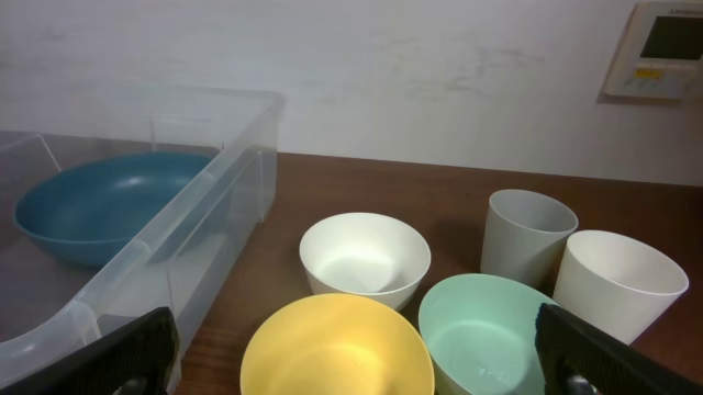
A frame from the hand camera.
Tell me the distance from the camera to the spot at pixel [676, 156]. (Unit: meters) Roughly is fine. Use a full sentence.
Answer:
From where the picture was taken, the spot at pixel [676, 156] is about 0.57 metres away.
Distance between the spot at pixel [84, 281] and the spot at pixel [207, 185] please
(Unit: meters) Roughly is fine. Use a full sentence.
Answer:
The actual distance between the spot at pixel [84, 281] and the spot at pixel [207, 185] is close to 0.20 metres.
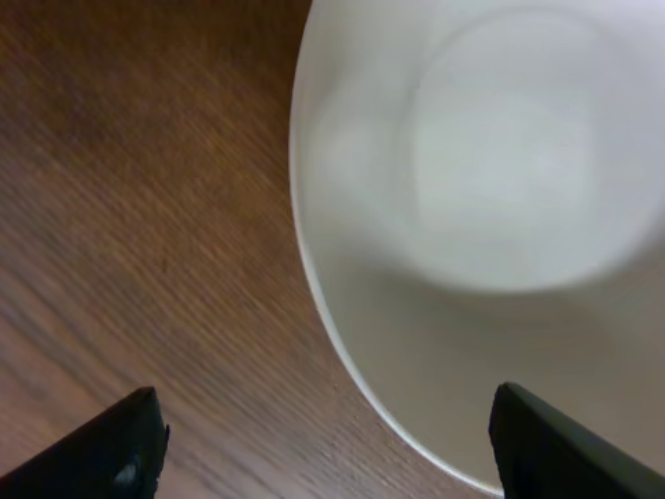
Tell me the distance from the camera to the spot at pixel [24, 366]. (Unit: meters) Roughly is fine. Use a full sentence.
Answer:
From where the picture was taken, the spot at pixel [24, 366] is about 0.14 metres away.
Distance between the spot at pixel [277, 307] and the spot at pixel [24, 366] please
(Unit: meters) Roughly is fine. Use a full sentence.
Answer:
The actual distance between the spot at pixel [277, 307] and the spot at pixel [24, 366] is close to 0.08 metres.
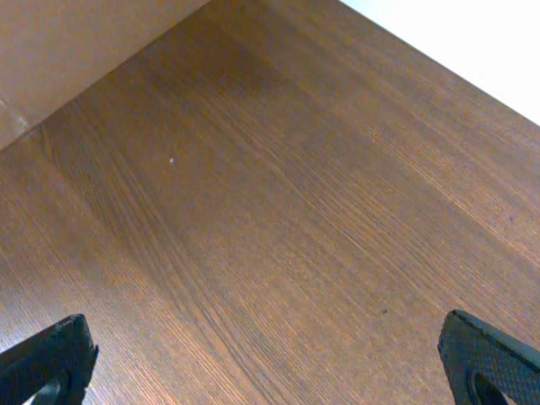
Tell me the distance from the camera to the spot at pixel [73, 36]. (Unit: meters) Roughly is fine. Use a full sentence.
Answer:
From where the picture was taken, the spot at pixel [73, 36] is about 0.41 metres away.
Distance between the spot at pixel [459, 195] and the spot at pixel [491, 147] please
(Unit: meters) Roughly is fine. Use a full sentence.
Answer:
The actual distance between the spot at pixel [459, 195] and the spot at pixel [491, 147] is close to 0.07 metres.
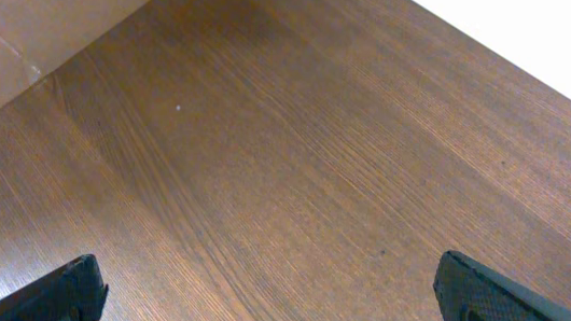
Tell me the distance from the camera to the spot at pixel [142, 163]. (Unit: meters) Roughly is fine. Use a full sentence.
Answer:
From where the picture was taken, the spot at pixel [142, 163] is about 0.39 metres away.
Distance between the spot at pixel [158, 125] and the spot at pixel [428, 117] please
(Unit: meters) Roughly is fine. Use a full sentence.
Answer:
The actual distance between the spot at pixel [158, 125] and the spot at pixel [428, 117] is close to 0.31 metres.
